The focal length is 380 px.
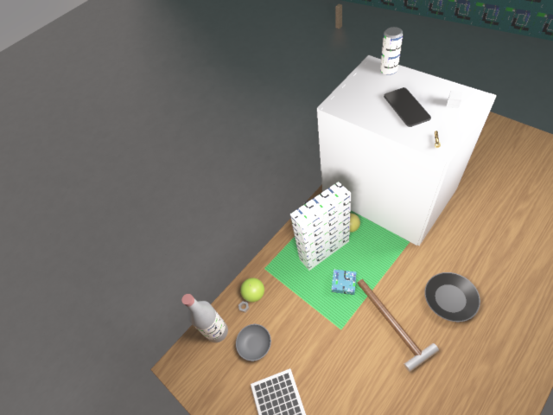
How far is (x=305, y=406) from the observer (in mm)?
1107

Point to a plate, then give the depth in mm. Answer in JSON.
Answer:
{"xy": [452, 296], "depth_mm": 1221}

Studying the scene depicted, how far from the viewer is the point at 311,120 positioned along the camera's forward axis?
2.859 meters

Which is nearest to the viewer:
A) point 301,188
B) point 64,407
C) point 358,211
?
point 358,211

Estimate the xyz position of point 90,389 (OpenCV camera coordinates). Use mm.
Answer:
(-974, 951, 1973)

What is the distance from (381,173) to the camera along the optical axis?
1.177 meters

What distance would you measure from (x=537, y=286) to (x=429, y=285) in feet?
1.096

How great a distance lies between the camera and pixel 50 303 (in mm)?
2290

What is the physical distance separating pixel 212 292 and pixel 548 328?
1587mm

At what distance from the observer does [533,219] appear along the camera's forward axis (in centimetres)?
133.7

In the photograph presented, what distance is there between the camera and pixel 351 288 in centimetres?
125.7

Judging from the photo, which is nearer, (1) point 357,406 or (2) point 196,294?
(1) point 357,406

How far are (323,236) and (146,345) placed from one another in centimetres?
137.1

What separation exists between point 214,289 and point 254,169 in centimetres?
90.7

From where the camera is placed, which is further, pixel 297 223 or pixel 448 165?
pixel 297 223

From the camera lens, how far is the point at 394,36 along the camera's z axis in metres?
1.085

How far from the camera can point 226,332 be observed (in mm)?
1252

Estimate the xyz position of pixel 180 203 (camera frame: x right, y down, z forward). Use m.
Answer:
(-0.660, -0.027, 2.586)

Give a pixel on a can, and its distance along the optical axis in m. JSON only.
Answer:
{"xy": [390, 50], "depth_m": 1.119}

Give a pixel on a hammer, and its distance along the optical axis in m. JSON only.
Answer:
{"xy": [400, 331], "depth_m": 1.163}

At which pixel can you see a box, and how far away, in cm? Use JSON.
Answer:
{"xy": [322, 225], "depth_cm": 117.0}
